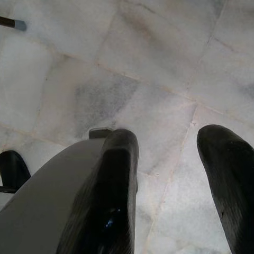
spatial distance the marble floor near (147, 58) to the spot at pixel (223, 118) - 0.284 meters.
the marble floor near (147, 58) depth - 0.616 meters.
range to the spot at pixel (143, 70) - 0.618 meters.
the spot at pixel (91, 82) depth estimate - 0.628 meters.
point-to-point distance the spot at pixel (207, 107)–the spot at pixel (109, 42) - 0.340 meters.
